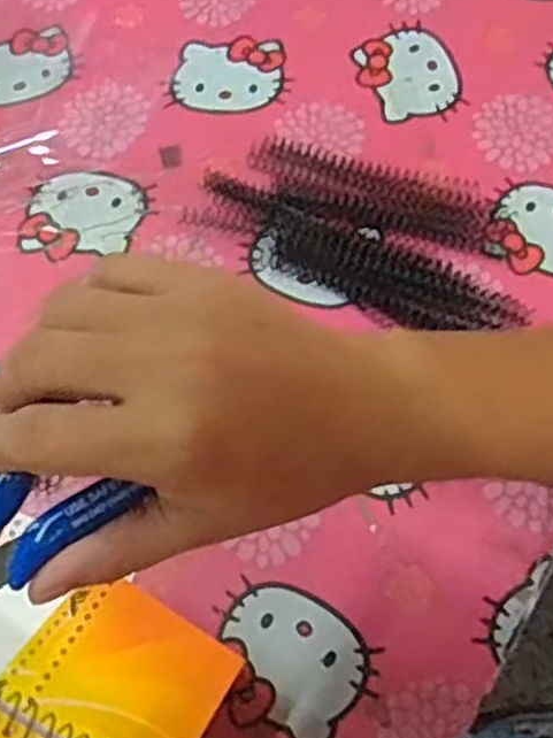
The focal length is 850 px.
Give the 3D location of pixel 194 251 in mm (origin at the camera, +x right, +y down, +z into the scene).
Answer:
(-54, -78, 558)

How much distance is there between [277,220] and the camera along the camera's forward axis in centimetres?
56.2

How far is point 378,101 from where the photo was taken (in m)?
0.62

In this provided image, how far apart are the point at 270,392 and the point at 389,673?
0.27 meters

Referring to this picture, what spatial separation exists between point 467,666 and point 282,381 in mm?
273

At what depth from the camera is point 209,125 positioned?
604 mm

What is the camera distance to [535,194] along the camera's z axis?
57.8 cm

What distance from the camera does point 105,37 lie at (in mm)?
642

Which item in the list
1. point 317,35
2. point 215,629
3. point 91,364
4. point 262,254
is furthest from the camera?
point 317,35

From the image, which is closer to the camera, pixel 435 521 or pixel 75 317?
pixel 75 317

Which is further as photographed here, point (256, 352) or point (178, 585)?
point (178, 585)

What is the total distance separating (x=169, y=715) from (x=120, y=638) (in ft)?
0.14

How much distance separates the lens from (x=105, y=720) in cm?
39.1

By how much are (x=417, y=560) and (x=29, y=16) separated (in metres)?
0.50

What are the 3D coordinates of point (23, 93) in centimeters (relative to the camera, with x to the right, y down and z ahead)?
(-18.8, -20.4, 61.9)

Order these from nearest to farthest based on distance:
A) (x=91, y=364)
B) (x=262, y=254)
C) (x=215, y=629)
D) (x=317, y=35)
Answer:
1. (x=91, y=364)
2. (x=215, y=629)
3. (x=262, y=254)
4. (x=317, y=35)

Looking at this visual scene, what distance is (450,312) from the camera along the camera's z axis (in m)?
0.52

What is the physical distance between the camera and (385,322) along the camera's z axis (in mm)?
533

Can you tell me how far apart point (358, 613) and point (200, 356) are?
0.897ft

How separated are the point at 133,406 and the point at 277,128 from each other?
0.42m

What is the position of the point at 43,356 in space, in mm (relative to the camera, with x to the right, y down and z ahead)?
(-67, -4, 241)

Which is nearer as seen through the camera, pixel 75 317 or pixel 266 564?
pixel 75 317

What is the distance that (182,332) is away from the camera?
243mm
